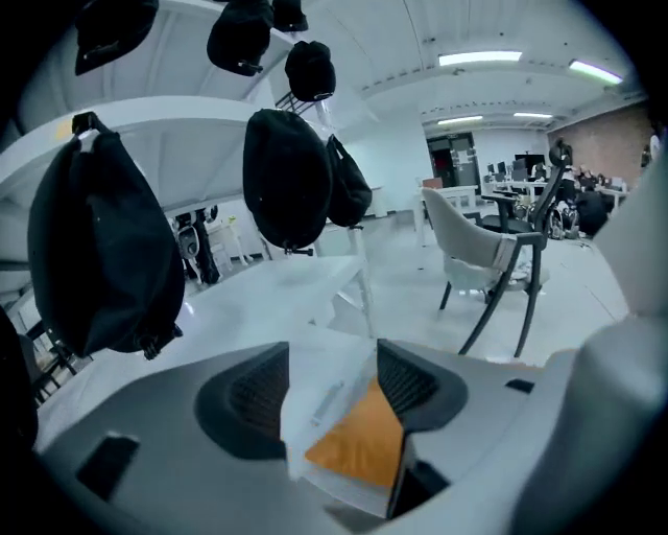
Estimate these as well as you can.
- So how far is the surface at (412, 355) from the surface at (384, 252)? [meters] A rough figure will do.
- about 2.22 meters
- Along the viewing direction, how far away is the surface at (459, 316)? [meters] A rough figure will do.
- about 0.83 meters
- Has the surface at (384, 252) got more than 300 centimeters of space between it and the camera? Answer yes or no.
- no
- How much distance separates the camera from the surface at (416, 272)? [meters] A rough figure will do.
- about 1.48 meters
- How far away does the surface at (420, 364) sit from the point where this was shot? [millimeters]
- about 54 millimeters
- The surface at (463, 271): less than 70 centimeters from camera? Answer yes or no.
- yes
